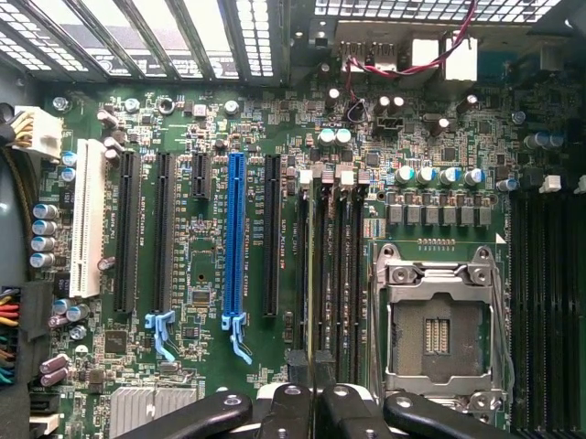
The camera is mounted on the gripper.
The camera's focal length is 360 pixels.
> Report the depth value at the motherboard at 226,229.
Around 201 mm.
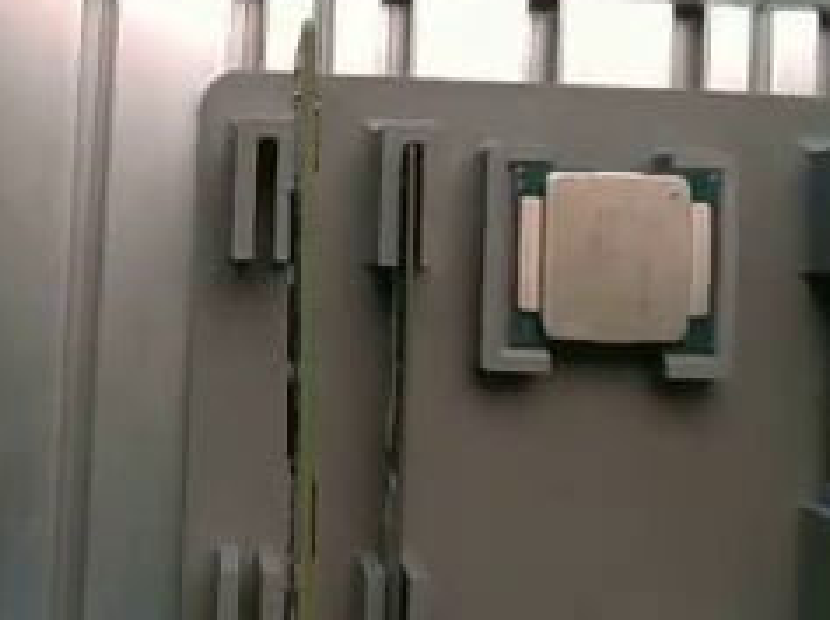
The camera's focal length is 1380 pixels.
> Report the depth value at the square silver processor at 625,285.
Around 348 mm.
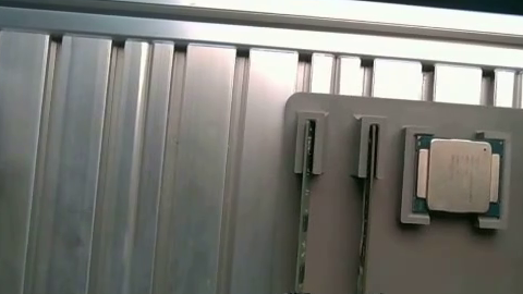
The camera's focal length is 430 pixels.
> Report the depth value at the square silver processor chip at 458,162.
Around 253 mm.
